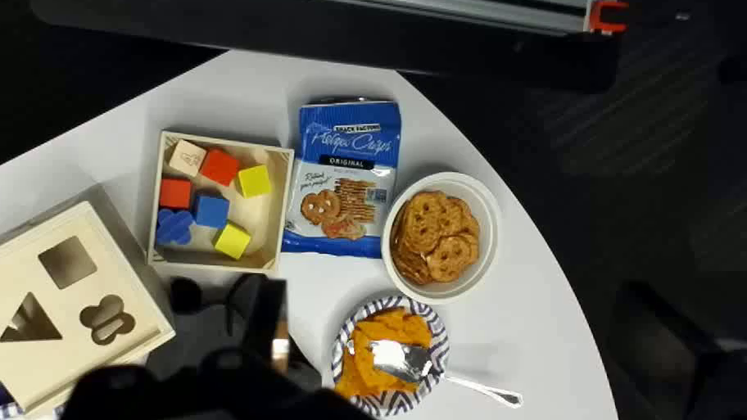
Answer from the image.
<question>Any idea how wide the blue snack bag is?</question>
<answer>About 12 centimetres across.</answer>
<question>Where along the depth axis is the blue snack bag, counting from the camera?</question>
<answer>I'd estimate 67 centimetres.</answer>
<question>How far does the white bowl lie from the point of view of this shot?</question>
<answer>Roughly 72 centimetres from the viewpoint.</answer>
<question>how long the blue snack bag is?</question>
<answer>Best guess, 17 centimetres.</answer>
<question>the depth at the metal utensil?</question>
<answer>Maybe 74 centimetres.</answer>
